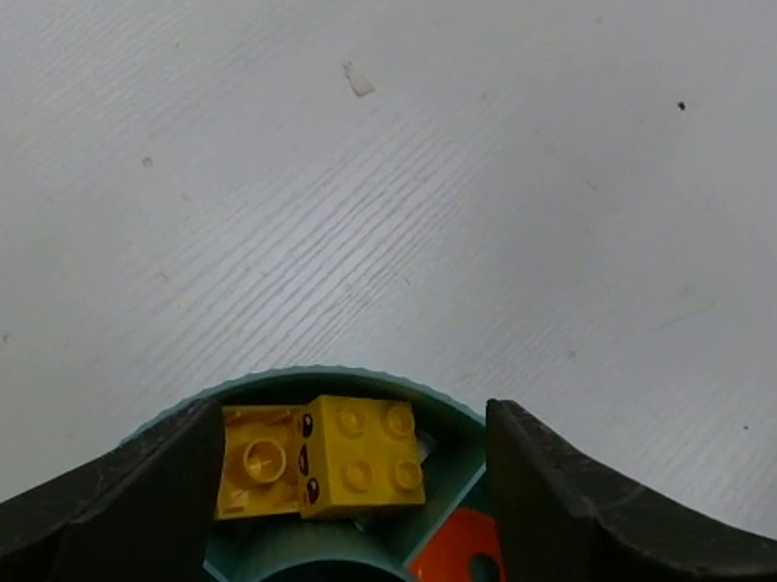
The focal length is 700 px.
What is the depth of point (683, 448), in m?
0.29
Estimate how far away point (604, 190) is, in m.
0.30
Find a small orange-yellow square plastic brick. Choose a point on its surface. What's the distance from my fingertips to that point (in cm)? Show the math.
Where the fingertips would meet: pixel (349, 414), depth ≈ 14.9 cm
Small orange-yellow square plastic brick: pixel (358, 448), depth ≈ 18.2 cm
Ahead = object depth − fingertip depth = 18.2 − 14.9 = 3.3 cm
Right of the fingertips ≈ 0.1 cm
Down from the fingertips ≈ 1.2 cm
Straight-line distance = √(ahead² + right² + down²) = √(3.3² + 0.1² + 1.2²) = 3.5 cm
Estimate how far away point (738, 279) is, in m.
0.31
